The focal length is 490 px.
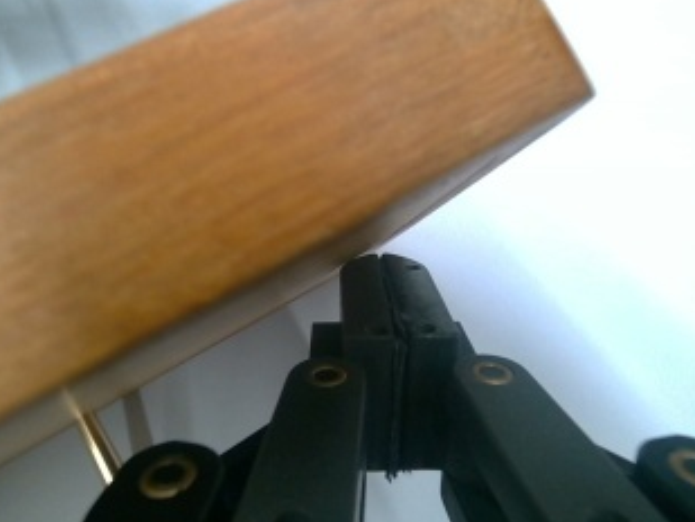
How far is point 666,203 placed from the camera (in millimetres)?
188

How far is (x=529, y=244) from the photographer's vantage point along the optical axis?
182 mm

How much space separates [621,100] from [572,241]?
7.8 cm

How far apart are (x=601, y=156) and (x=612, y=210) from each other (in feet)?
0.08

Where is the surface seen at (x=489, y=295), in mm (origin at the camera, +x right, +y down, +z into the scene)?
(50, 12, 174)

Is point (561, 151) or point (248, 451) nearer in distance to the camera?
point (248, 451)

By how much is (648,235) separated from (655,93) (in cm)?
7.4

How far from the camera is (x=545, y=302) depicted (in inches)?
6.78

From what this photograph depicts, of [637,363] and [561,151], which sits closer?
[637,363]

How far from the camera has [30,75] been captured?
216 mm

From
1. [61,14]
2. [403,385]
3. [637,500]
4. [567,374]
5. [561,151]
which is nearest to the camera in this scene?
[637,500]

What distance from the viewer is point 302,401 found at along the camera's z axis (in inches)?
2.62

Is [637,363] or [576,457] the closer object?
[576,457]

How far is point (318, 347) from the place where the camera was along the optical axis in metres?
0.09

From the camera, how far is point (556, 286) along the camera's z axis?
0.17 m

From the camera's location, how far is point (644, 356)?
16.2 cm

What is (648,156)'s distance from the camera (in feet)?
0.65

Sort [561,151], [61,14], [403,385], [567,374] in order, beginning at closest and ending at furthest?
[403,385], [567,374], [561,151], [61,14]

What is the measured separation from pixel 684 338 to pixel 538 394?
0.426 ft

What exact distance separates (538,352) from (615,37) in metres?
0.16

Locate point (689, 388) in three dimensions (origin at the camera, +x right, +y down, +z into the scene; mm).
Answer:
(109, 41, 157)

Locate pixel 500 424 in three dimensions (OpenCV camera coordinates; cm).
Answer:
(1.9, 2.0, 6.2)

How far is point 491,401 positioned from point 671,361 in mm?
129
